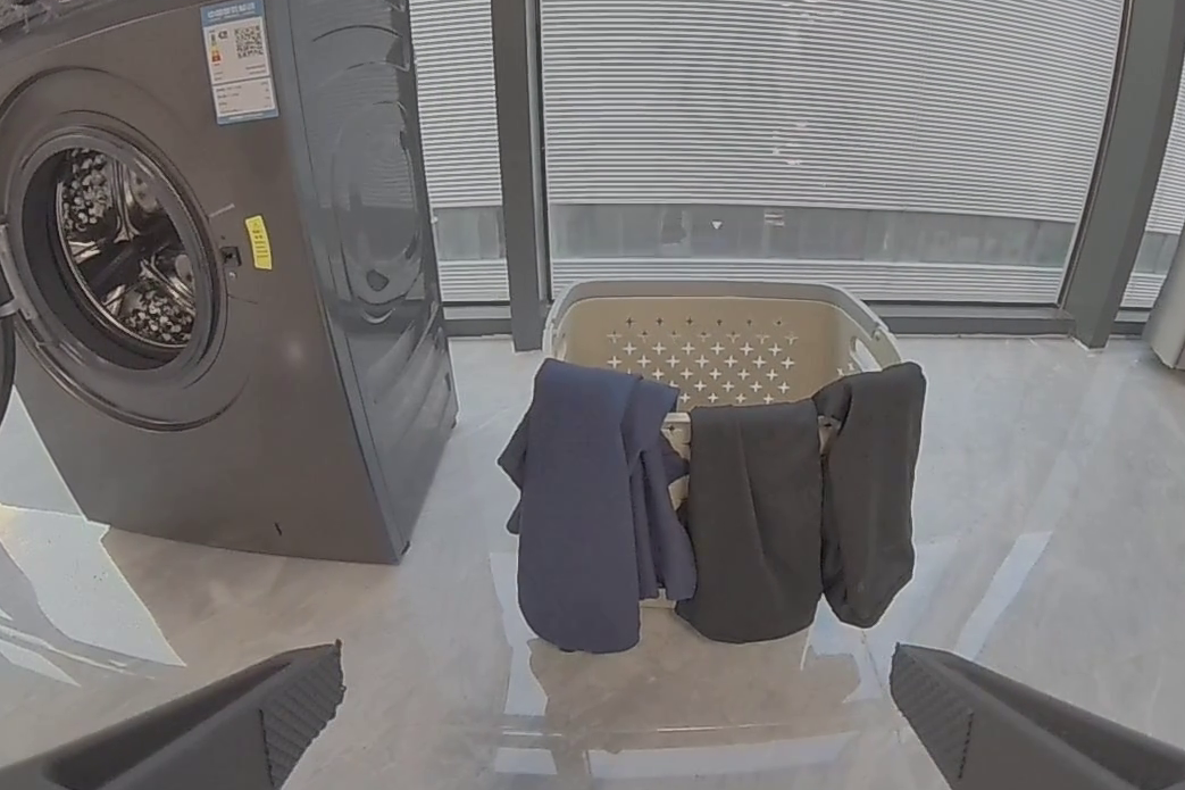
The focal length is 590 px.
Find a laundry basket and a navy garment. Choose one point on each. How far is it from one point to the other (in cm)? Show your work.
Laundry basket: at (709, 340), depth: about 79.3 cm
Navy garment: at (603, 540), depth: about 56.6 cm
Difference in the image plane: about 24.8 cm
Depth difference = 79.3 - 56.6 = 22.7 cm
Total distance = sqrt(difference in the image plane^2 + depth difference^2) = sqrt(24.8^2 + 22.7^2) = 33.6 cm
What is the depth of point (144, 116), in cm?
47.4
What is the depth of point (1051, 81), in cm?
114.6
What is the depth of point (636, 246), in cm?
137.7
